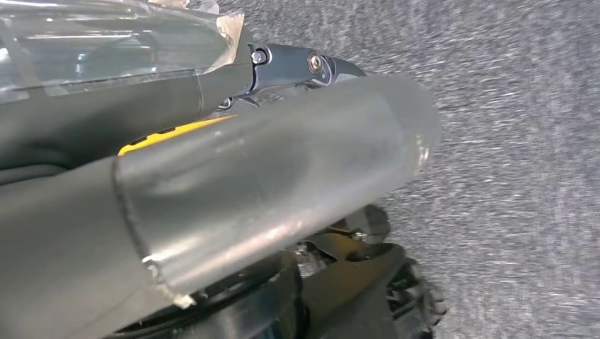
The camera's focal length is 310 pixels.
The estimated depth of the spot at pixel (393, 49) from the camera is 44.6 cm.
The estimated depth of the spot at pixel (455, 75) from the camera is 42.7 cm.
The estimated depth of the spot at pixel (439, 38) from the camera is 42.7 cm.
The estimated depth of the spot at pixel (470, 80) from the camera is 42.3 cm.
The estimated depth of the spot at pixel (573, 189) from the camera is 40.3 cm.
The estimated depth of the spot at pixel (547, 99) from the camera is 40.1 cm.
The depth of the spot at pixel (556, 99) is 39.8 cm.
